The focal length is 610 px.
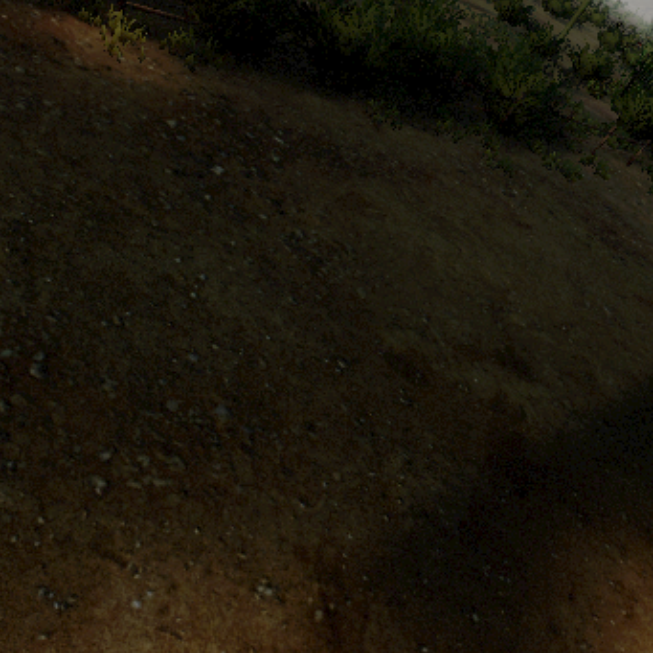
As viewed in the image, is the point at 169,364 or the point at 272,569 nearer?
the point at 272,569

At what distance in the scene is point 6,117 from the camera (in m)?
6.46

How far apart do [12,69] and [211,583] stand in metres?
6.58

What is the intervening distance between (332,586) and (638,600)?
3.22m

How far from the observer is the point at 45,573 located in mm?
3376

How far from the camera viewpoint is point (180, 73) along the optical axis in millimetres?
9664

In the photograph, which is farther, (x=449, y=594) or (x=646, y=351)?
(x=646, y=351)

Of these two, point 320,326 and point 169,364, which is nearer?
point 169,364

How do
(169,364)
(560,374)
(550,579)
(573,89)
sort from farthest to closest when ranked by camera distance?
(573,89) → (560,374) → (550,579) → (169,364)

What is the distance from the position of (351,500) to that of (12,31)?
7525 mm

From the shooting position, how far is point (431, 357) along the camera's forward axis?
6.84 meters

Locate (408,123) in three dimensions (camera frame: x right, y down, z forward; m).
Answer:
(1.72, -4.27, 13.64)

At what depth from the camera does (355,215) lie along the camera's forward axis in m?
8.64

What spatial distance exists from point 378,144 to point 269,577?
8.91 meters

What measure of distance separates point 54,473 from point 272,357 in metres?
2.28

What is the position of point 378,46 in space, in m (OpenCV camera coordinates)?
(0.94, -5.24, 12.22)

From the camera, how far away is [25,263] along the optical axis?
5.01 m

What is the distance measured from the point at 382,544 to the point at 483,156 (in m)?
11.0

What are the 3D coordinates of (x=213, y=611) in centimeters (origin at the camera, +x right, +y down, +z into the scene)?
(-71, 179, 366)

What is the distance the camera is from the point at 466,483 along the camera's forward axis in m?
5.63

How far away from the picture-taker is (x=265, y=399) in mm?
5146

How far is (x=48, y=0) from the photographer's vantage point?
9.25m

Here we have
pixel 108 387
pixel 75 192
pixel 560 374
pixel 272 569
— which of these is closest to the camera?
pixel 272 569
